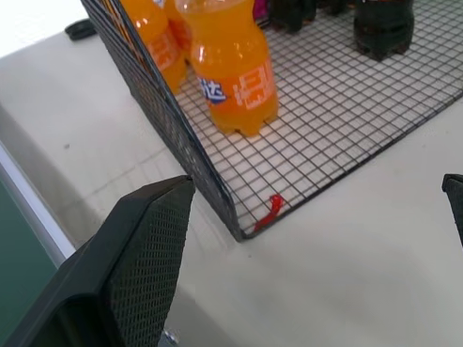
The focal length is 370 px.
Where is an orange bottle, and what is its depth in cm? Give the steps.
Location: (230, 59)
Opposite edges: (192, 39), (255, 24)
Size in pixels = sqrt((255 - 192)^2 + (39 - 24)^2) = 65 px
Real size ≈ 4.8 cm
Distance = focal length * real size / size in pixels = 370 * 4.8 / 65 = 27.3 cm
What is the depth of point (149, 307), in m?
0.073
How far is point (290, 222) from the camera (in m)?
0.251
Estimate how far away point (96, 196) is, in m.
0.302
